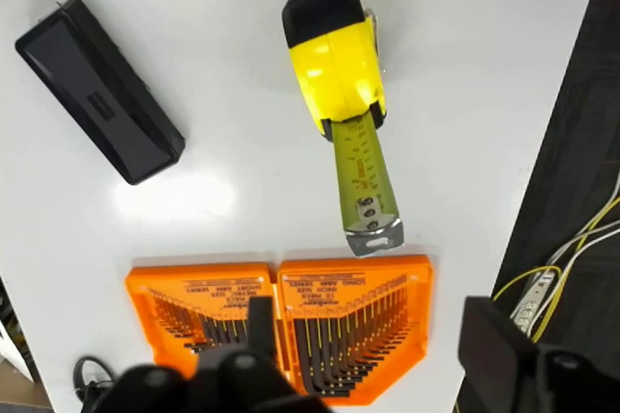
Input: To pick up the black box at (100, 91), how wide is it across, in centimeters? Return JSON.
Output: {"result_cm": 5.2}
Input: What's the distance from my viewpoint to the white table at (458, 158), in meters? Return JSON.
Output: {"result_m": 0.415}
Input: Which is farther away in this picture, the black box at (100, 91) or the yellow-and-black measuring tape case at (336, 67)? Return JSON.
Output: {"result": "black box"}
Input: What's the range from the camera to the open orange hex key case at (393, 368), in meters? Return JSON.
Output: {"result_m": 0.539}
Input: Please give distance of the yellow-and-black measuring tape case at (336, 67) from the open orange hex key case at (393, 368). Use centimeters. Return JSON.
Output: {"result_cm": 32.5}
